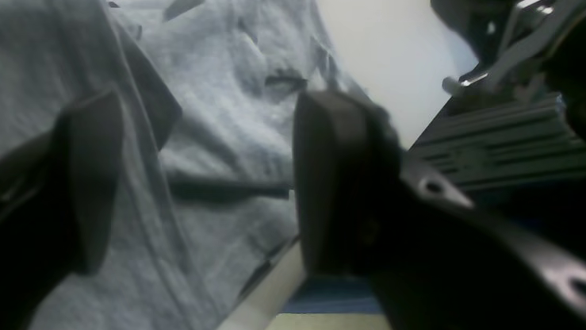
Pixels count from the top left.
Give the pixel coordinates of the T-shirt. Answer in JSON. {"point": [221, 61]}
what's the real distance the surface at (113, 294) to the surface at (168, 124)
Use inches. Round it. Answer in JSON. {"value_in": 3}
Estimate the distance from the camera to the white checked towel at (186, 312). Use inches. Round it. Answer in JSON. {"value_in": null}
